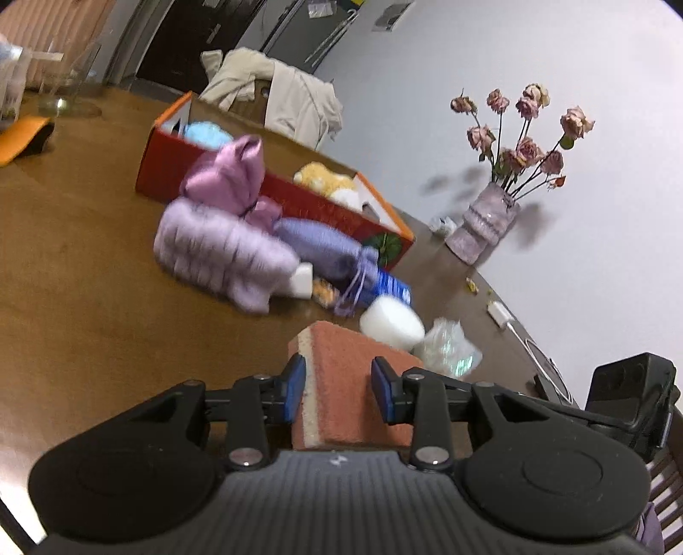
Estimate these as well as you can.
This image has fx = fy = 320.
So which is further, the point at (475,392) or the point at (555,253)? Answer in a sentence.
From the camera's viewpoint, the farther of the point at (475,392) and the point at (555,253) is the point at (555,253).
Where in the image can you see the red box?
(298,201)
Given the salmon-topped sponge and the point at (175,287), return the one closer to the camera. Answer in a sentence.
In the depth comparison of the salmon-topped sponge and the point at (175,287), the closer one is the salmon-topped sponge.
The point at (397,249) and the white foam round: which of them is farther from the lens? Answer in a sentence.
Of the point at (397,249) and the white foam round, the camera is farther from the point at (397,249).
